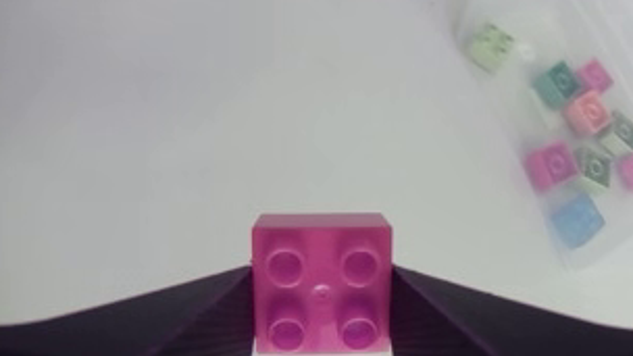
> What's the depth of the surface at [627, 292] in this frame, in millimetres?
It's roughly 335mm from the lens.
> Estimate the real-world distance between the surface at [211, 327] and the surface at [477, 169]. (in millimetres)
It comes to 311mm.
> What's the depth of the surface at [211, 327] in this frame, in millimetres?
About 70mm.
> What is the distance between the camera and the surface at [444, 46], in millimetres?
Its depth is about 378mm.
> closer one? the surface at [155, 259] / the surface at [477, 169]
The surface at [155, 259] is closest.
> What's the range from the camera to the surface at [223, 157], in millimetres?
319mm.
